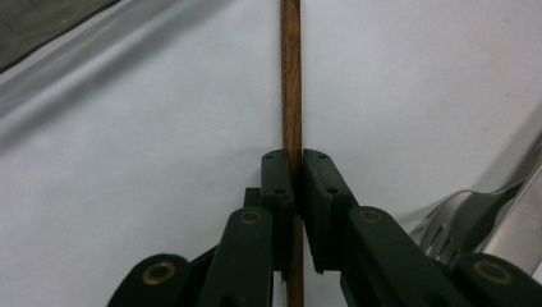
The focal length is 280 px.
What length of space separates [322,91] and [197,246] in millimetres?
78

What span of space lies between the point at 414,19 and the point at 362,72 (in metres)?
0.032

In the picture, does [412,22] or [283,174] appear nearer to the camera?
[283,174]

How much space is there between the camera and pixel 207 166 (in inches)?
4.21

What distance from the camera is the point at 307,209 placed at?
0.283 ft

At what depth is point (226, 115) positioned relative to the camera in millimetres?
108

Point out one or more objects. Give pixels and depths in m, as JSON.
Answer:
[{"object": "brown chopstick", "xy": [292, 77], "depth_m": 0.109}]

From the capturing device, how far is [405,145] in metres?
0.113

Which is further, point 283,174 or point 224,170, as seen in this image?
point 224,170

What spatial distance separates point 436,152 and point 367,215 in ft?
0.212

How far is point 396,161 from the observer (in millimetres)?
113

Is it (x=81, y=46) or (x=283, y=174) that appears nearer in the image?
(x=283, y=174)

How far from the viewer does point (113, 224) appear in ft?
0.342

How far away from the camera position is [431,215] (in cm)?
11.4

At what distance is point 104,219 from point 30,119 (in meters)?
0.046

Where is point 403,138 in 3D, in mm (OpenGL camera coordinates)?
(55, 6, -113)

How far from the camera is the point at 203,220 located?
0.350 ft

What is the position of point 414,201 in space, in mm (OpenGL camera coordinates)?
(60, -20, -113)
